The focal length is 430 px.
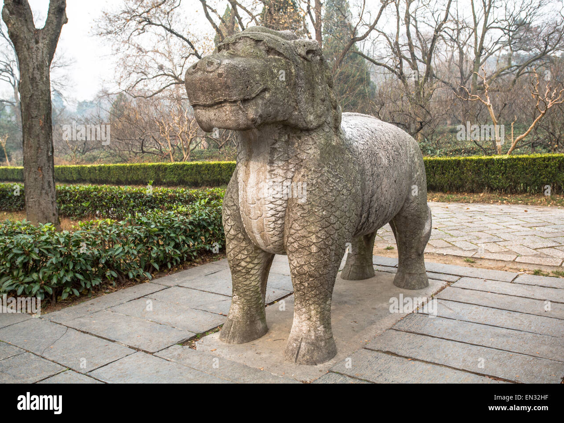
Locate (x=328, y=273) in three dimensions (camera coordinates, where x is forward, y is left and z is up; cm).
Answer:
(264, -29, -38)

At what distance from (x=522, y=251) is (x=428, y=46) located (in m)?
24.6

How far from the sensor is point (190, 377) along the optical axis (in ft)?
8.33

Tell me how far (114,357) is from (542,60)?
101 ft

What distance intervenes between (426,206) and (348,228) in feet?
5.11

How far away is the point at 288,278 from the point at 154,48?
61.6 feet

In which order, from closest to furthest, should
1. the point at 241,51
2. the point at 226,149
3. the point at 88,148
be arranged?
1. the point at 241,51
2. the point at 226,149
3. the point at 88,148

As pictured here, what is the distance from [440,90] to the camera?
25626mm

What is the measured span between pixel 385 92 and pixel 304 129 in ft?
56.2

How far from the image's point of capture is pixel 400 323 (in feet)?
10.9

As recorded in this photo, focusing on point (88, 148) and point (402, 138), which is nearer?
point (402, 138)

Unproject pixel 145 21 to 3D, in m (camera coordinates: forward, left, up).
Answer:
(18.99, 6.01, 8.38)

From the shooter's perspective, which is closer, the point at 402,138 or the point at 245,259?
the point at 245,259

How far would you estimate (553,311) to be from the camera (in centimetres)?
350

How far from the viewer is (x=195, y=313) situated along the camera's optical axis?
3673 mm

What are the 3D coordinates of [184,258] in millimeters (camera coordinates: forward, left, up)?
(5224, 1181, -572)

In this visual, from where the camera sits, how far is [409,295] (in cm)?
396

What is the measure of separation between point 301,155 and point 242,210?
1.72 ft

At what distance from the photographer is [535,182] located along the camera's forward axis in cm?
1089

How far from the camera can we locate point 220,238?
5872mm

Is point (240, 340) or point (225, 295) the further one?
point (225, 295)

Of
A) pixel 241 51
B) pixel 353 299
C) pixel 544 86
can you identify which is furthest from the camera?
pixel 544 86
